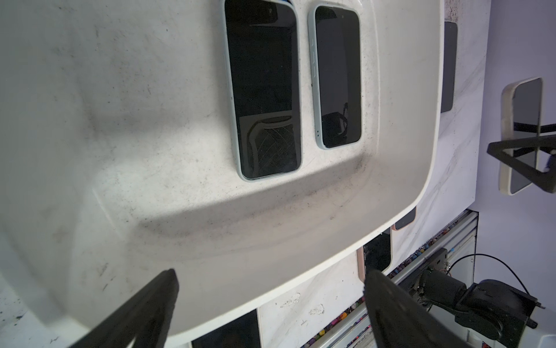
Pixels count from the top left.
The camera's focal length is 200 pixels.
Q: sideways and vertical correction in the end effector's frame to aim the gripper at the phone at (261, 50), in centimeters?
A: Left by 1.1 cm and up by 10.1 cm.
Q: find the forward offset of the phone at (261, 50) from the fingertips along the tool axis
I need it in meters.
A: 0.150 m.
